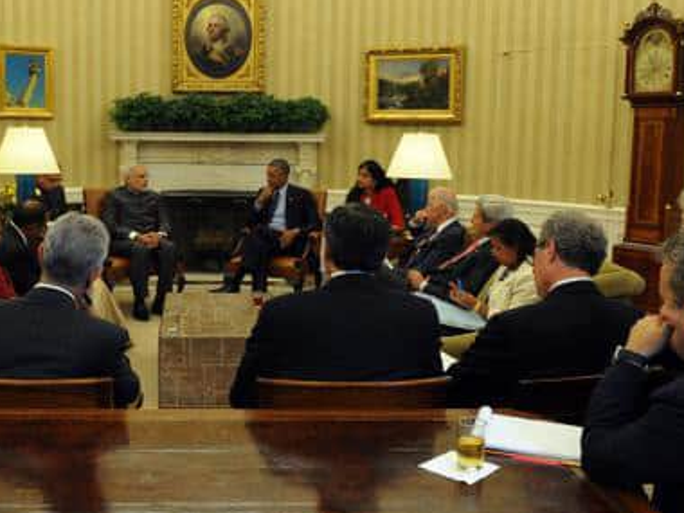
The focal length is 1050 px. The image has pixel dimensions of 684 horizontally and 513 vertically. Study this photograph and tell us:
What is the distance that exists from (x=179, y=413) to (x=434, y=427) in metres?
0.68

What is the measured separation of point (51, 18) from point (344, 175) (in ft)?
11.3

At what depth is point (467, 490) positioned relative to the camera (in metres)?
2.24

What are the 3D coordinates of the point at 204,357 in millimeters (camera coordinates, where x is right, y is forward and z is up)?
(-725, 5487, -530)

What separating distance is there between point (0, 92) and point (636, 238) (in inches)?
249

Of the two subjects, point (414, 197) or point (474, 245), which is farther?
point (414, 197)

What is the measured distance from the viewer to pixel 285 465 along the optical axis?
7.73 ft

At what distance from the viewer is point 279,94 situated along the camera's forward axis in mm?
11150

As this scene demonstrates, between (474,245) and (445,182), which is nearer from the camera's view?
(474,245)

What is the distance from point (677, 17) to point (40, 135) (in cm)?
555

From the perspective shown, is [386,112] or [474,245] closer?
[474,245]

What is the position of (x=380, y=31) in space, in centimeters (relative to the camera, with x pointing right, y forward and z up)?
(40, 1099, 235)

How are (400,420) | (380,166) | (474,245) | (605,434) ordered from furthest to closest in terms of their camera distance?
(380,166) > (474,245) > (400,420) > (605,434)

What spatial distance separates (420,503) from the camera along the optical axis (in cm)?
214

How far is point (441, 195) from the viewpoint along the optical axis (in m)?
7.01

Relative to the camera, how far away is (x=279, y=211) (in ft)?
30.9

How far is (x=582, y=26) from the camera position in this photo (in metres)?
9.96

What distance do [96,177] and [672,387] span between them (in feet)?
31.2

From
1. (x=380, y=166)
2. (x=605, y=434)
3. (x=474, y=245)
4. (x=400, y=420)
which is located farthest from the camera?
(x=380, y=166)

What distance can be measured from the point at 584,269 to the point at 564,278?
3.1 inches

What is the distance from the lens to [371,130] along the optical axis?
36.4ft

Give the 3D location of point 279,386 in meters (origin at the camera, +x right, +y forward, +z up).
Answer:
(-0.17, 2.93, -0.36)

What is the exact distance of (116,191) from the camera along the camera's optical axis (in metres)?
9.31
